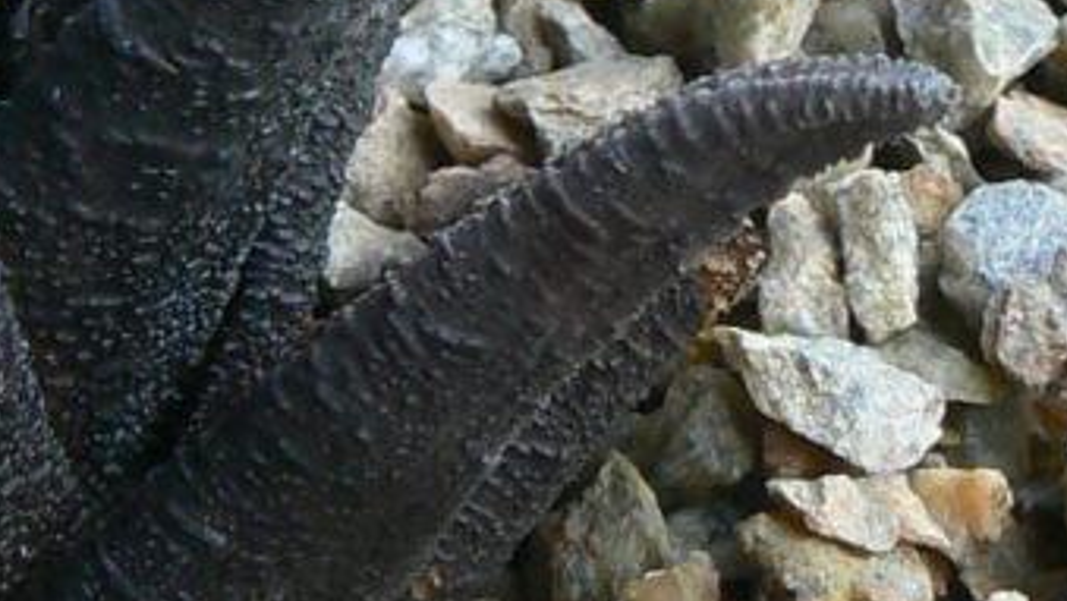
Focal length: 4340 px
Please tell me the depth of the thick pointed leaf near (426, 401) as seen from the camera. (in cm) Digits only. 17.9
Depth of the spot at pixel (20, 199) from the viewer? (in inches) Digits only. 7.0
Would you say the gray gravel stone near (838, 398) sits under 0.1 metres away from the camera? No.
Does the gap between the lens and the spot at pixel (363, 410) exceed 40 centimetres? No.
